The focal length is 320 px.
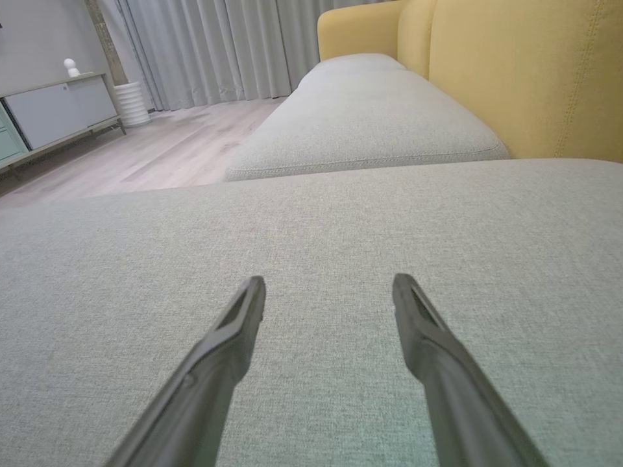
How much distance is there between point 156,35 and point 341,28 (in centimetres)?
217.5

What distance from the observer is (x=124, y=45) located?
137.28 inches

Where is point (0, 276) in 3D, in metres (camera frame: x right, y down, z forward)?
(-0.292, 0.040, 0.298)

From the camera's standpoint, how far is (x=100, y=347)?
0.666ft

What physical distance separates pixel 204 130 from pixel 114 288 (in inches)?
104.28

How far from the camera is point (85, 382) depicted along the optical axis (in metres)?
0.184

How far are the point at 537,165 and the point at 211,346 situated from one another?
1.478 feet

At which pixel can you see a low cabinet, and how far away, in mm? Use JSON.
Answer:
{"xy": [6, 123], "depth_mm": 1943}

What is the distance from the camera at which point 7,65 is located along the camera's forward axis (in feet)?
7.487

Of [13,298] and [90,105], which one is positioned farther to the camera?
[90,105]

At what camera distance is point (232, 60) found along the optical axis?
11.758 feet

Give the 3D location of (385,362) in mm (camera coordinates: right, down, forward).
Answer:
(40, 71, 169)

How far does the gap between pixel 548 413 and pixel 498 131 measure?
675mm

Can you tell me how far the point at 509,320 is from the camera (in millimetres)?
179

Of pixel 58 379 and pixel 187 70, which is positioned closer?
pixel 58 379

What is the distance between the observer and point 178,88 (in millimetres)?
3777

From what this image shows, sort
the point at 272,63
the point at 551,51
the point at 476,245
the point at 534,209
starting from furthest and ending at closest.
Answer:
the point at 272,63
the point at 551,51
the point at 534,209
the point at 476,245

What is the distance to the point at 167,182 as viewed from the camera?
1.671 meters
